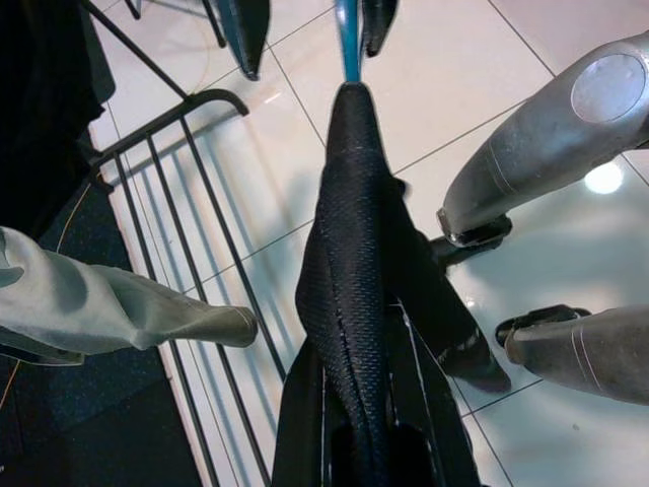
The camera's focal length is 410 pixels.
Determine whether point [249, 389] is positioned farther from the camera than point [368, 177]. Reply YES or NO. -> YES.
What's the z-distance of point [590, 138] from the camera? -> 330 mm.
Guess how far point [77, 312] is from the lens. -> 315 mm.
Distance of point [250, 179] from the lens? -> 1066 mm.
Let me know the depth of point [53, 428]. -> 1023 mm.
